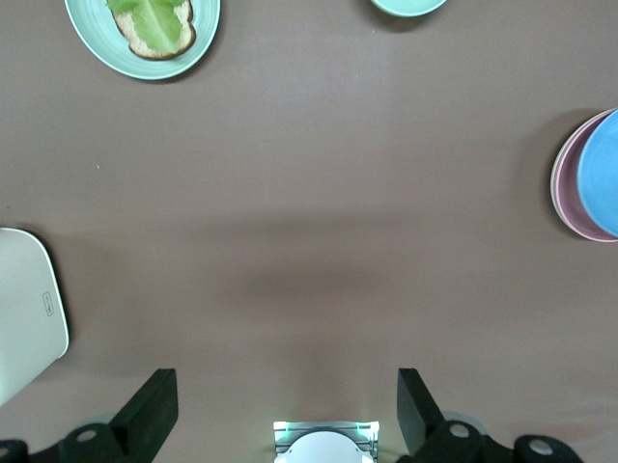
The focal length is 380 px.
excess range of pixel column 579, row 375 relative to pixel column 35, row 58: 15.0 cm
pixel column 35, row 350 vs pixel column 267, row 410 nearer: pixel column 35, row 350
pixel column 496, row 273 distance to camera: 61.0 cm
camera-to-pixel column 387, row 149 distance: 55.4 cm
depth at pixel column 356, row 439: 69.9 cm
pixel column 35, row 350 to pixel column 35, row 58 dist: 41.4 cm
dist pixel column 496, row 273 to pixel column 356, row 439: 39.9 cm
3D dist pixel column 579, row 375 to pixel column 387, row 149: 54.2 cm
